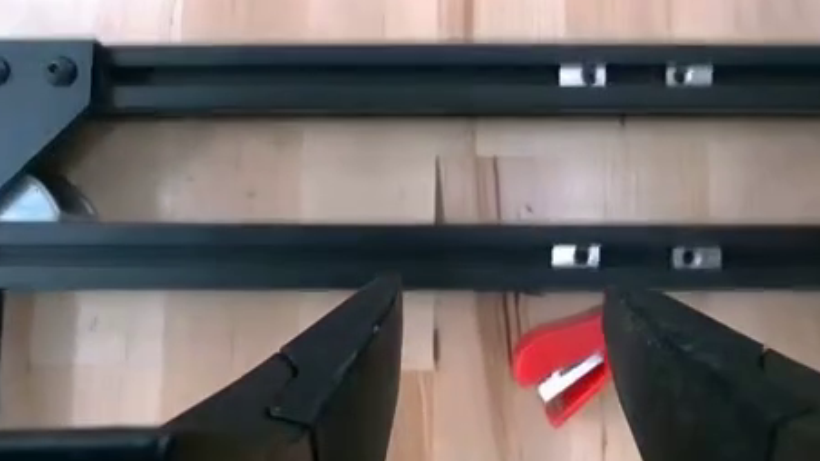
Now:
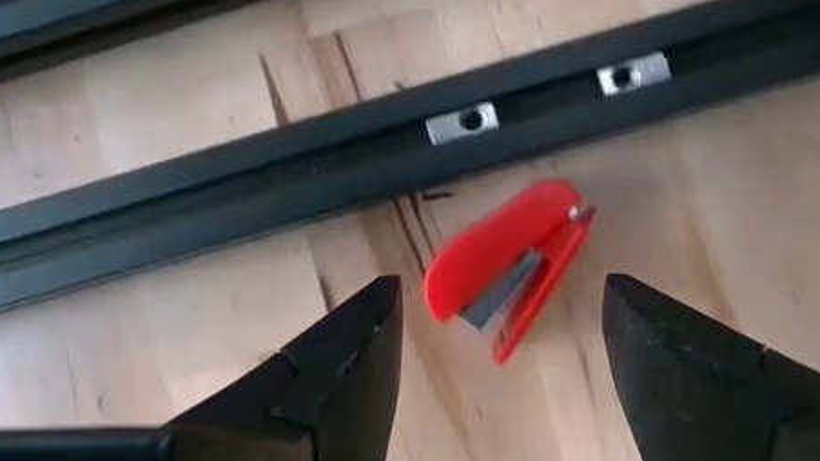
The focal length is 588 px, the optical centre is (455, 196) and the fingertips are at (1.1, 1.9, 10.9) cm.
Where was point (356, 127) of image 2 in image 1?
[496, 240]
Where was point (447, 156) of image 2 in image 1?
[556, 275]
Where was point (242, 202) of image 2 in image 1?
[394, 264]
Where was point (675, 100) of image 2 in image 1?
[719, 282]
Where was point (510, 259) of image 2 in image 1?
[578, 356]
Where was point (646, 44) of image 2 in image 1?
[711, 239]
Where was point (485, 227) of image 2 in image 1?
[563, 326]
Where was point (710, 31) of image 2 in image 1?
[754, 245]
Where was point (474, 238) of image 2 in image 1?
[554, 332]
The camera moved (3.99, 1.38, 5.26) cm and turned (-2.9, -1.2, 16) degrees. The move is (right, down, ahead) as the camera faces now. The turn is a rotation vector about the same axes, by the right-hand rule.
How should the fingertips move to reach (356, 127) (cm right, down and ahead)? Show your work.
In image 1: (496, 240)
Lens distortion: small
With the camera's turn undone = (496, 240) rotated by (2.9, 1.2, -16) degrees = (515, 196)
Parallax in x = 515 - 356 = 159 px
Pixels from centre = 515 - 455 = 60 px
Depth = (focal length * move right - pixels from centre * move ahead) / parallax = (588 * 3.99 - 60 * 5.26) / 159 = (2346.12 - 315.6) / 159 = 2030.52 / 159 = 12.8 cm
Right of the camera = (x - centre x) * depth / focal length = (356 - 455) * 12.8 / 588 = -2.2 cm
Down from the camera = (y - centre y) * depth / focal length = (127 - 196) * 12.8 / 588 = -1.5 cm
Offset = (right, down, depth) - fingertips = (-2.2, -1.5, 12.8) - (1.1, 1.9, 10.9) = (-3.3, -3.4, 1.9) cm
If I closed now, would that point be between the fingertips? no
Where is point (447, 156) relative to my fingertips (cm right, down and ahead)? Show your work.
In image 1: (556, 275)
Lens distortion: small
With the camera's turn undone = (556, 275) rotated by (2.9, 1.2, -16) degrees = (582, 213)
Parallax in x = 582 - 447 = 135 px
Pixels from centre = 582 - 455 = 127 px
Depth = (focal length * move right - pixels from centre * move ahead) / parallax = (588 * 3.99 - 127 * 5.26) / 135 = (2346.12 - 668.02) / 135 = 1678.1 / 135 = 12.4 cm
Right of the camera = (x - centre x) * depth / focal length = (447 - 455) * 12.4 / 588 = -0.2 cm
Down from the camera = (y - centre y) * depth / focal length = (156 - 196) * 12.4 / 588 = -0.8 cm
Offset = (right, down, depth) - fingertips = (-0.2, -0.8, 12.4) - (1.1, 1.9, 10.9) = (-1.3, -2.7, 1.5) cm
If I closed now, would that point be between the fingertips? no
